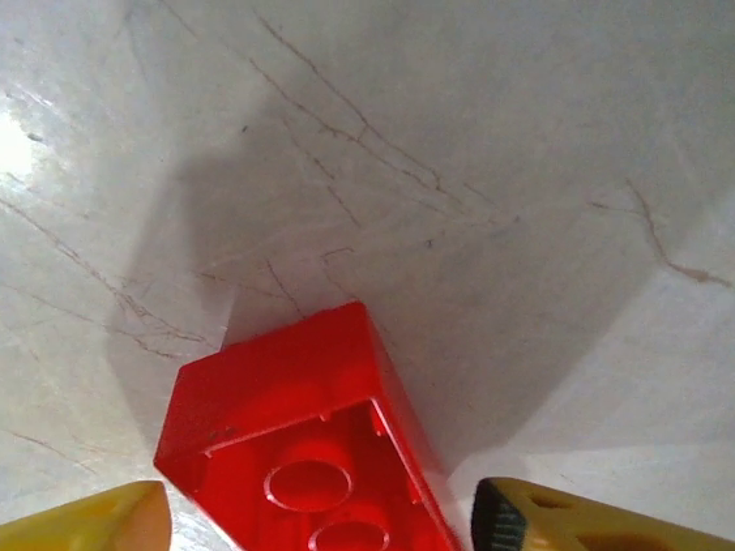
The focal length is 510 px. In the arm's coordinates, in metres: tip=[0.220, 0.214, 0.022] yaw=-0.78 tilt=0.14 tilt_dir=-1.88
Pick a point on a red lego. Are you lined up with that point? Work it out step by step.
Red lego: pixel (291, 438)
Going straight down, the gripper lands at: (321, 508)
Error right in the image: about -0.005 m
Error up in the image: about 0.026 m
Image right, in the arm's axes = (cos(yaw), sin(yaw)) = (cos(-0.78), sin(-0.78)) = (0.711, -0.703)
Image up, in the arm's axes = (-sin(yaw), cos(yaw)) = (0.703, 0.711)
Move = error right * image right + error up * image up = -0.005 * (0.711, -0.703) + 0.026 * (0.703, 0.711) = (0.015, 0.022) m
Goal = tip + move = (0.220, 0.214) + (0.015, 0.022) = (0.235, 0.236) m
Distance to move = sqrt(0.015^2 + 0.022^2) = 0.027 m
Lined up (within 0.02 m)? 0.027 >= 0.02, so no
